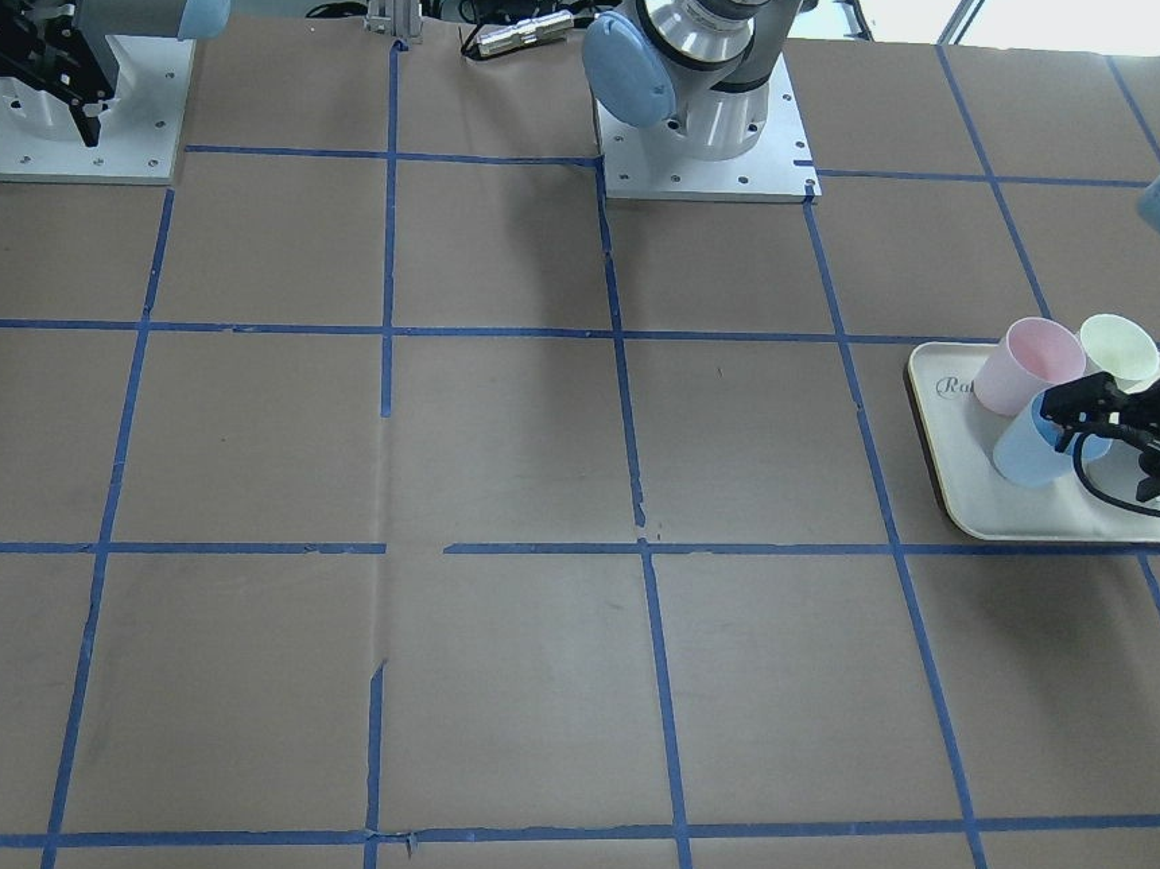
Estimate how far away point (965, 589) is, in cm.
86.3
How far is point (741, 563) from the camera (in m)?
0.862
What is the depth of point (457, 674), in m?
0.799
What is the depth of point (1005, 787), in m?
0.773
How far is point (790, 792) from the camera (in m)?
0.766
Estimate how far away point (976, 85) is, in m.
1.212
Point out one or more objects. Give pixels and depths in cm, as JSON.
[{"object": "silver metal cylinder connector", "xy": [550, 27], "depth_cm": 119.4}, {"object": "pink plastic cup", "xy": [1034, 353], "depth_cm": 93.4}]
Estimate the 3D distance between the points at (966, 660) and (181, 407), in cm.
75.7
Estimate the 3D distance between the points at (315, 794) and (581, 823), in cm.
21.2
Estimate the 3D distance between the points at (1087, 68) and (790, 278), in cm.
57.1
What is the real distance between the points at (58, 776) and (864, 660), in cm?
68.3
